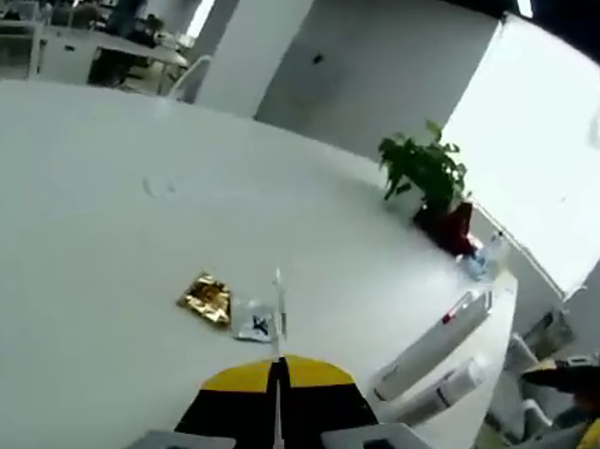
Prompt: How far away from the viewer does pixel (122, 298) sit? Report lengths in centimetres. A rough figure will do. Digits only.
Response: 25

Prompt: Which is nearer to the camera, would you say: pixel (401, 17) or pixel (315, 187)?
Response: pixel (315, 187)

Prompt: I'm trying to tell which is farther from the camera, pixel (505, 313) or pixel (24, 154).
Response: pixel (505, 313)

Prompt: What's the z-distance of pixel (260, 188) from the camera? Report lengths in centimetres. A rough figure will do. Digits only.
Response: 62

Prompt: I need the actual distance from pixel (260, 188) to pixel (122, 298), not the on-screen one. Report lengths in centimetres. A rough figure will do. Digits only.
Response: 41

Prompt: Please estimate how far pixel (434, 261) lies from pixel (24, 154). Report lengths in centimetres. A rough figure will do. Digits only.
Response: 103

